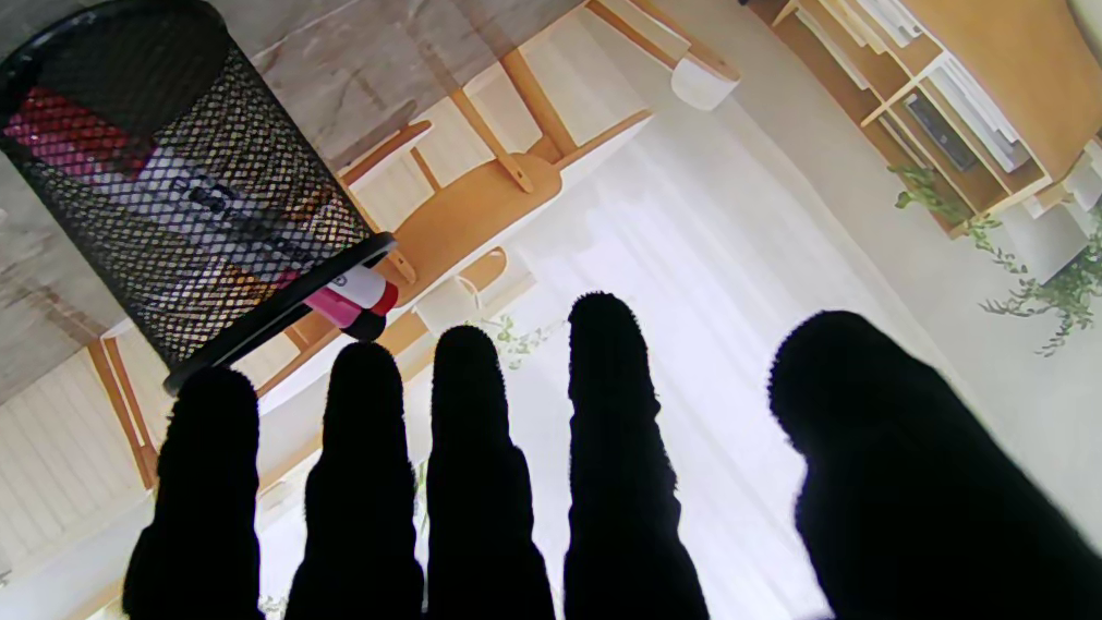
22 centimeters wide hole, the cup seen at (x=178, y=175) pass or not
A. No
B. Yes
B.
